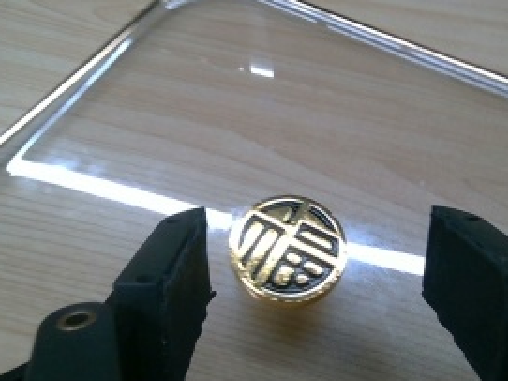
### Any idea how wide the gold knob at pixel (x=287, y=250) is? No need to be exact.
3 cm

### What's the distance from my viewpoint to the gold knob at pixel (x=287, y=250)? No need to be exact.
11 cm

